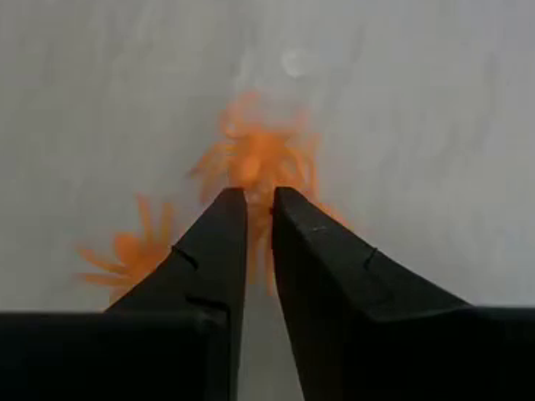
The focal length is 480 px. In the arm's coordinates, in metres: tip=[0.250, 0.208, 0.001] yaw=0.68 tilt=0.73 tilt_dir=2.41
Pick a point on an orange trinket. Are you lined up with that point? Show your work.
Orange trinket: pixel (258, 153)
Spot straight below the gripper: (269, 221)
Error right in the picture: about -0.002 m
Error up in the picture: about 0.015 m
Picture right, in the arm's axes = (cos(yaw), sin(yaw)) = (cos(0.68), sin(0.68)) = (0.778, 0.629)
Picture up, in the arm's axes = (-sin(yaw), cos(yaw)) = (-0.629, 0.778)
Move = error right * picture right + error up * picture up = -0.002 * (0.778, 0.629) + 0.015 * (-0.629, 0.778) = (-0.011, 0.010) m
New position = tip + move = (0.250, 0.208) + (-0.011, 0.010) = (0.239, 0.218) m
Length of the move = sqrt((-0.011)^2 + 0.010^2) = 0.015 m
Lined up (within 0.02 m)? 0.015 < 0.02, so yes
